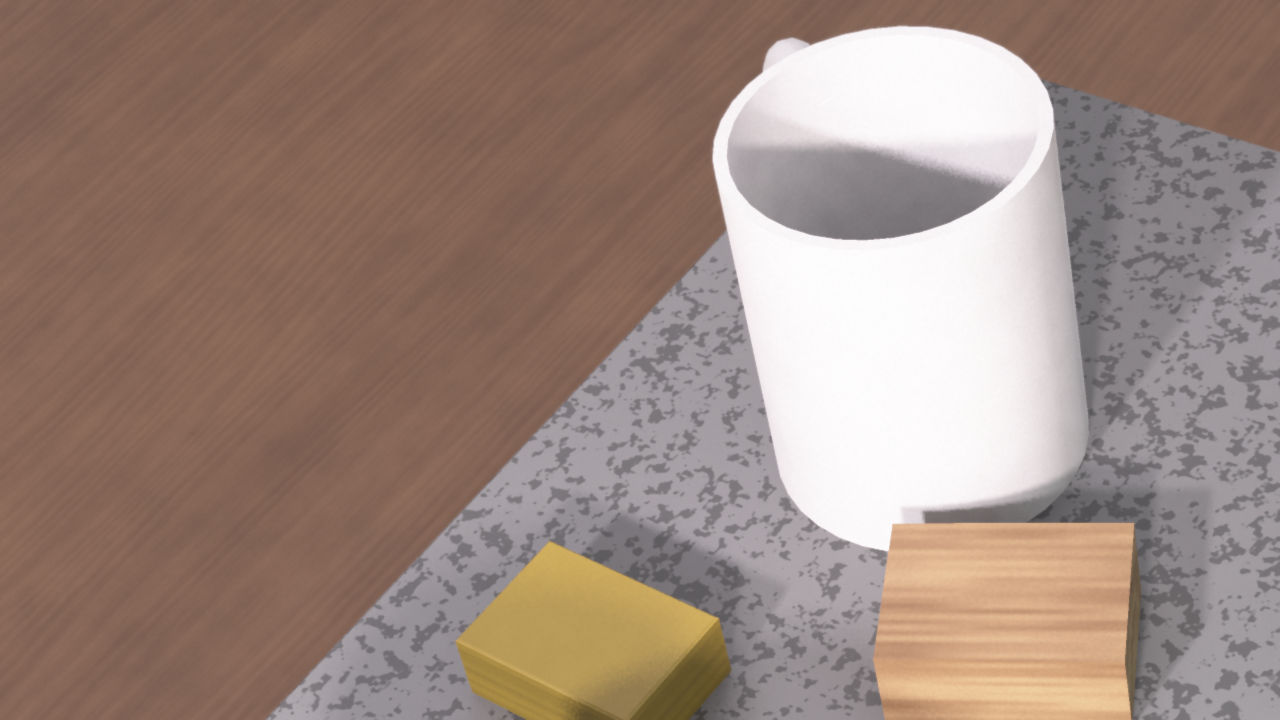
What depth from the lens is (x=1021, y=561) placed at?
2.202 ft

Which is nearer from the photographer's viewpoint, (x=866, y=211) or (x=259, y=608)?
(x=866, y=211)

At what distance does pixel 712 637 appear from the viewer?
68.0cm

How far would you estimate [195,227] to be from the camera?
2.13m

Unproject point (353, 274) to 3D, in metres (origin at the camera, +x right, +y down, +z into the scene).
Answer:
(-0.189, -0.056, 2.067)

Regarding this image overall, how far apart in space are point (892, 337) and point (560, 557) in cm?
9.5

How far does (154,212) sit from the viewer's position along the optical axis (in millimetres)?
2151

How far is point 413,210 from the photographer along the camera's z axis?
210.3cm

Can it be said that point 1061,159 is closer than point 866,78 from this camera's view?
No

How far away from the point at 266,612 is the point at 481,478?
6.10 inches

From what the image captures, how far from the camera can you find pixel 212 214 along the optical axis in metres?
2.14

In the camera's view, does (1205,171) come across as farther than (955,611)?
Yes

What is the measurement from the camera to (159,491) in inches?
76.80

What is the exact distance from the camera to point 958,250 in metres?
0.65

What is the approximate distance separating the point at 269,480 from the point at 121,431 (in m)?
0.12

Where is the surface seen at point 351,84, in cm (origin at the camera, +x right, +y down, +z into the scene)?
(-20.4, -19.5, 221.5)

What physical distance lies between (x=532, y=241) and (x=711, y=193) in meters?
0.12
